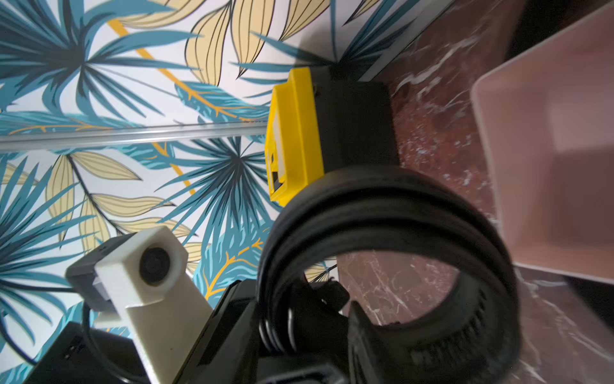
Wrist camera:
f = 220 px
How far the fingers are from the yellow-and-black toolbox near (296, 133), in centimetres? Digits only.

23.2

